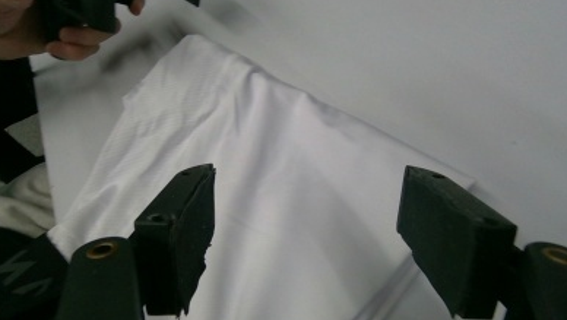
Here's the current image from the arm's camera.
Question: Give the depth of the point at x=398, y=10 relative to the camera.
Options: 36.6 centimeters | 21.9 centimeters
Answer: 21.9 centimeters

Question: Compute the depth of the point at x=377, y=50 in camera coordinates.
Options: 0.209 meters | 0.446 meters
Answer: 0.209 meters

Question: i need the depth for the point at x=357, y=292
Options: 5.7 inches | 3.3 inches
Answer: 5.7 inches

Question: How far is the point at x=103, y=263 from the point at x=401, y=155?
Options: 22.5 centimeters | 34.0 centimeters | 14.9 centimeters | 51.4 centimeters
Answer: 14.9 centimeters

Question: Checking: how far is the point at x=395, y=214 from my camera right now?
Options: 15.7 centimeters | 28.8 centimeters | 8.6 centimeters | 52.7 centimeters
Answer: 15.7 centimeters

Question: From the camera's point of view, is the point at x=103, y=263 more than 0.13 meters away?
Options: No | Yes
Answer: No

